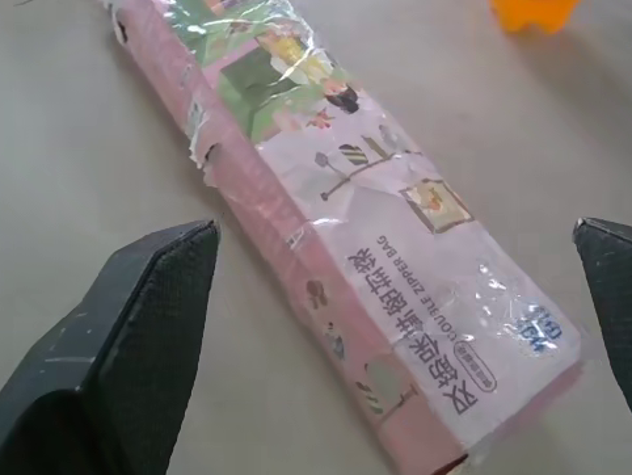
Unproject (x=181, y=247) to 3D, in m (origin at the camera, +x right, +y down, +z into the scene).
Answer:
(-0.021, 0.001, 0.085)

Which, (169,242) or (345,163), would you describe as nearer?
(169,242)

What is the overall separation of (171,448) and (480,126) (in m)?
0.24

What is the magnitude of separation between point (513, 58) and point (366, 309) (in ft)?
0.73

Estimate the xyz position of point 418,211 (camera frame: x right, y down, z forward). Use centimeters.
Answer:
(3.5, -0.9, 17.2)

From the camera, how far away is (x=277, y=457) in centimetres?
17.2

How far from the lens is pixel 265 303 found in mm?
206

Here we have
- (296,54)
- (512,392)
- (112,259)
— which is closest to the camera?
(112,259)

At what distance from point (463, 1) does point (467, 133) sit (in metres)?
0.12

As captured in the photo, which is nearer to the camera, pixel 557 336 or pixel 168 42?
pixel 557 336

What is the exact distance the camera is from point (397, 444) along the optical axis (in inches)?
6.35

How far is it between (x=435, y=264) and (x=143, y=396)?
0.370 feet

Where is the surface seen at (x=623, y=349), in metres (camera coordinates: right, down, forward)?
(0.051, 0.019, 0.082)

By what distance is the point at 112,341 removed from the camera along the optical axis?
64 mm

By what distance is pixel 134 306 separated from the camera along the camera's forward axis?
6.9cm

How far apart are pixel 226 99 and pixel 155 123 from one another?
0.224 feet

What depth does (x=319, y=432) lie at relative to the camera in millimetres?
179

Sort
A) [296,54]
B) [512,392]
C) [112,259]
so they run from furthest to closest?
[296,54] → [512,392] → [112,259]

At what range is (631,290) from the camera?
80mm

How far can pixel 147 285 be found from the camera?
2.83 inches

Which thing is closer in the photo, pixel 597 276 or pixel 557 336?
pixel 597 276

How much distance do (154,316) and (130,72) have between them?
0.23 metres

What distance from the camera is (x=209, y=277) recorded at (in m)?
0.10
